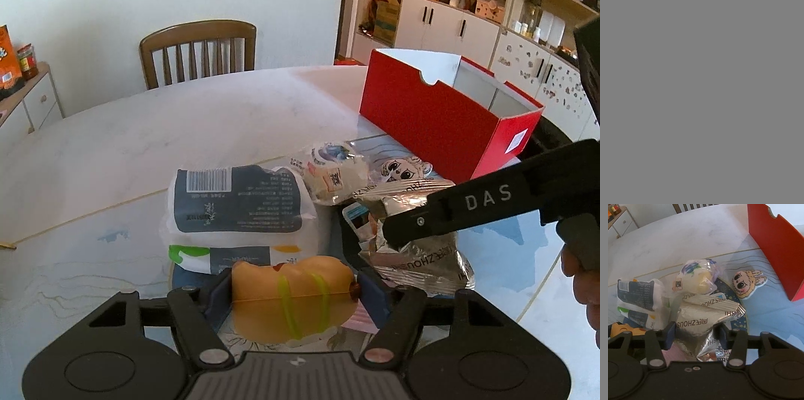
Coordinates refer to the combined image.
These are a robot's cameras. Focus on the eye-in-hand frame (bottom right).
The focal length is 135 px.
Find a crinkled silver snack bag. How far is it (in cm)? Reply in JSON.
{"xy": [698, 313], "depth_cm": 13.2}
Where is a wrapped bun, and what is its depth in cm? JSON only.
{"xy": [696, 277], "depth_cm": 20.7}
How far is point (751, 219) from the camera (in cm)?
24.9
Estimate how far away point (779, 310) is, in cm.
18.7
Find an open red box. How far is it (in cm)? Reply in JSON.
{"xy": [781, 250], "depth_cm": 17.7}
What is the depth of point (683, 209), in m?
1.003
